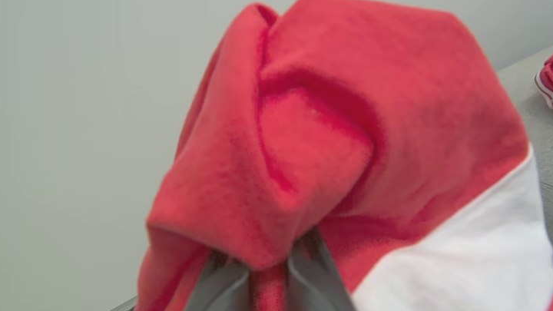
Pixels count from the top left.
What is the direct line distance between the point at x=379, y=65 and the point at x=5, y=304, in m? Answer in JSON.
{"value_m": 0.726}
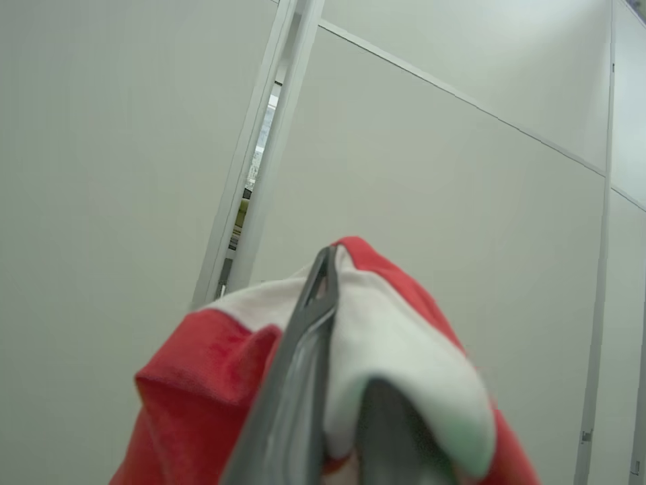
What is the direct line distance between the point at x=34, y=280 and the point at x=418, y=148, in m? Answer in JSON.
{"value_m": 0.690}
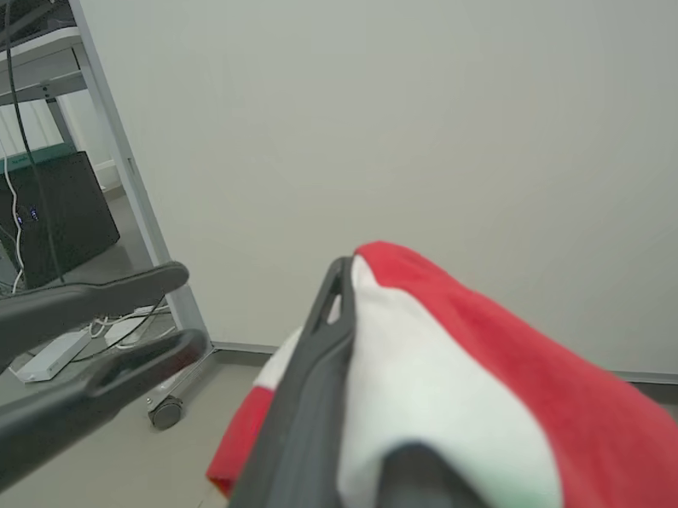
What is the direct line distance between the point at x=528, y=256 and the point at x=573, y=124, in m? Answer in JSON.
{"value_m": 0.199}
